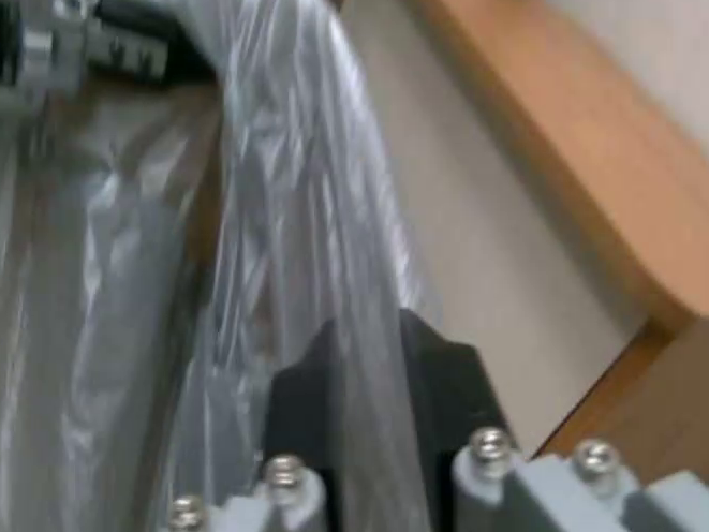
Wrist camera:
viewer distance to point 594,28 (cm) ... 66.1
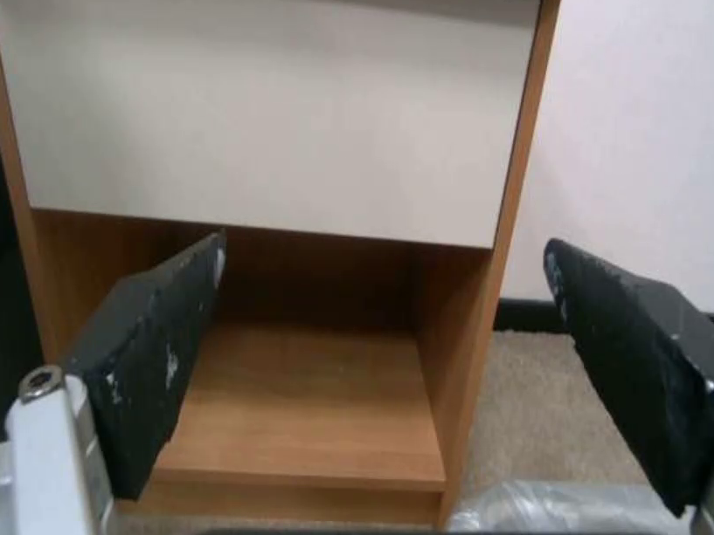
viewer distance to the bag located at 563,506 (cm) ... 53.9
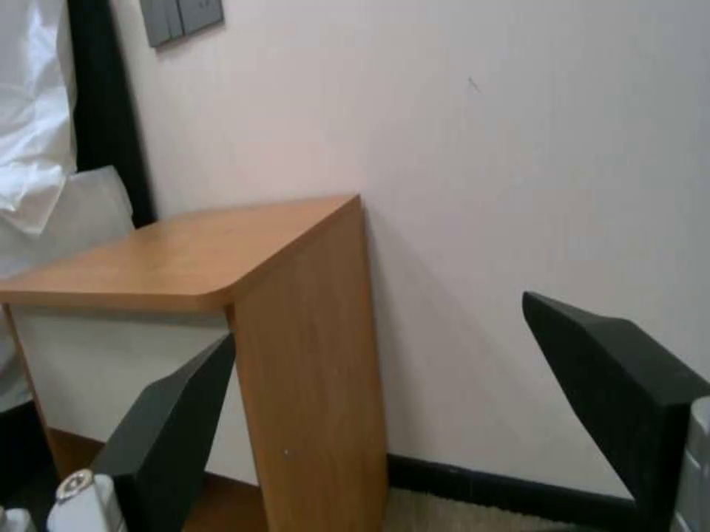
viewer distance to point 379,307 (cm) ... 64.1
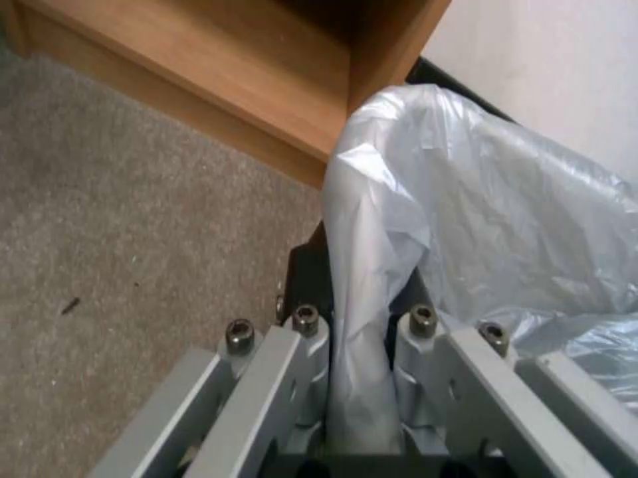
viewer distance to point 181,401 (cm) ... 7.1
